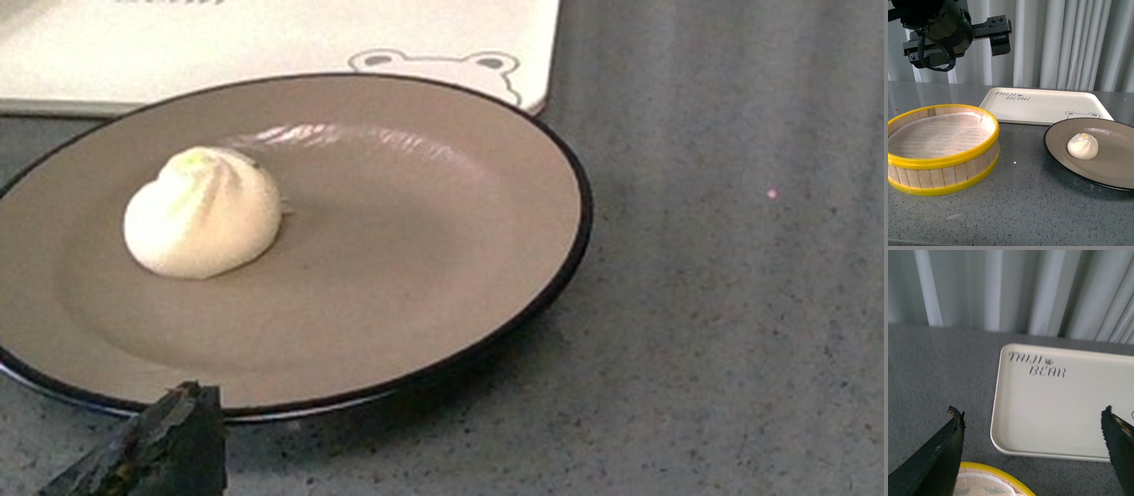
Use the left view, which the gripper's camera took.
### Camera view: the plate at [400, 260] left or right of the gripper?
Pretty sure it's left.

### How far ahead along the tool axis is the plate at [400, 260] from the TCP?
0.236 m ahead.

